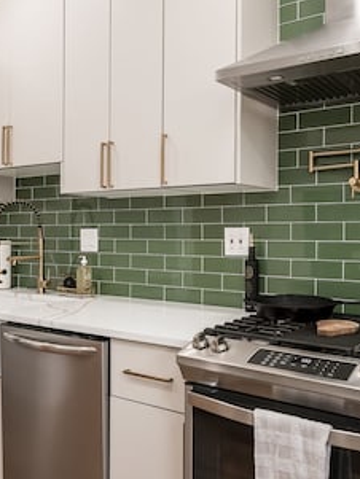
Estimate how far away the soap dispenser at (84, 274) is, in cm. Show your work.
Edge pixels: (84, 254), (84, 294)
Real span ~ 21.2 cm
Apparent span = 294 - 254 = 40 px
Focal length ~ 520 px
Depth = focal length * real span / apparent span = 520 * 21.2 / 40 = 275.6 cm
